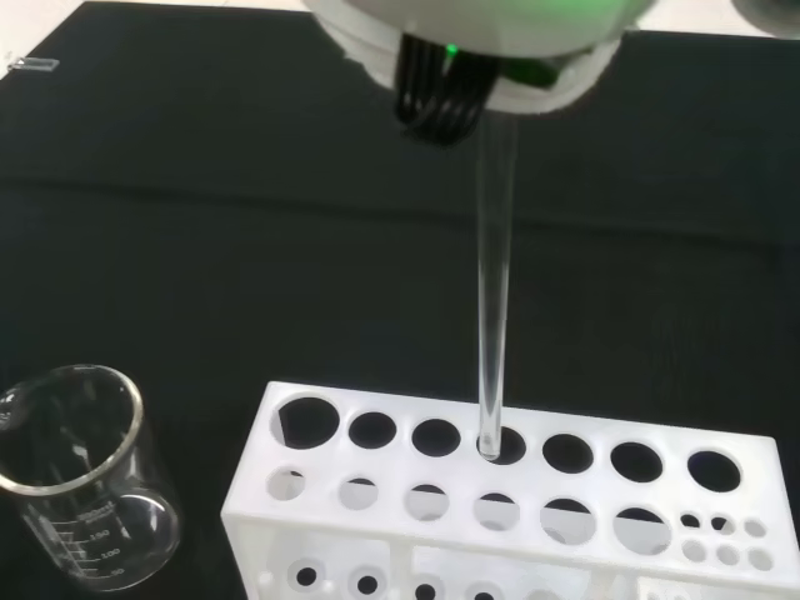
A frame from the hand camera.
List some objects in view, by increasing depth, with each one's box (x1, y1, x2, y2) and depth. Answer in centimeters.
- white test tube rack: [222, 382, 800, 600]; 31.3 cm
- glass beaker: [0, 365, 180, 591]; 37.1 cm

